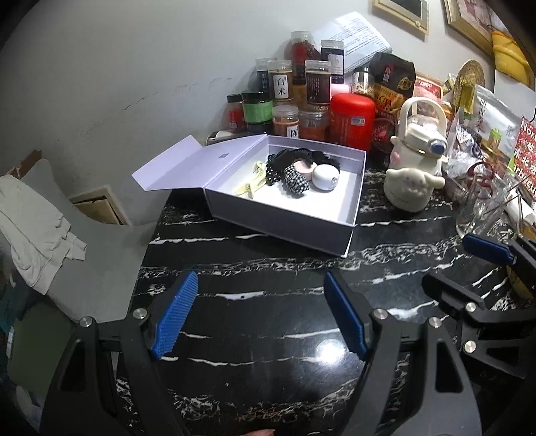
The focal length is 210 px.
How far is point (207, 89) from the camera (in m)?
0.502
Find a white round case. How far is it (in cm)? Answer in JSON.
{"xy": [324, 177], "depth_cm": 34.3}
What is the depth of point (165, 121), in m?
0.551
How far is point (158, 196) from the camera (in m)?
0.731
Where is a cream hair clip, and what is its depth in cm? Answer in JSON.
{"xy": [250, 183], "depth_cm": 36.7}
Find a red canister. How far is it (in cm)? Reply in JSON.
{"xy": [352, 121], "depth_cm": 35.7}
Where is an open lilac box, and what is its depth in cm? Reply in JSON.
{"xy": [285, 218], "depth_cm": 26.6}
